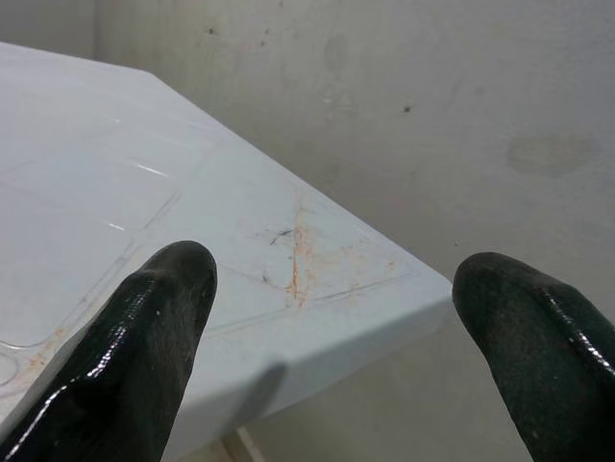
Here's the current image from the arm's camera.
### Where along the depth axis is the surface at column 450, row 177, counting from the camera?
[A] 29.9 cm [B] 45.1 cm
[B] 45.1 cm

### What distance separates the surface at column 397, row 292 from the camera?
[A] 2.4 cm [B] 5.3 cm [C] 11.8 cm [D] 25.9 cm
[D] 25.9 cm

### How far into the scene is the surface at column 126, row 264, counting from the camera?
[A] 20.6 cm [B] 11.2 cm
[A] 20.6 cm

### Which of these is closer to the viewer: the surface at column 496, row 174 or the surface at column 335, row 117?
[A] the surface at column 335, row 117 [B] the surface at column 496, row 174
[B] the surface at column 496, row 174

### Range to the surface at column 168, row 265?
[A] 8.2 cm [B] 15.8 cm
[A] 8.2 cm

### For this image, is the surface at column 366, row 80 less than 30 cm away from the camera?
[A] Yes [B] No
[B] No

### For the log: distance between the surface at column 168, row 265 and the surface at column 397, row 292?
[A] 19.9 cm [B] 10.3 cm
[A] 19.9 cm

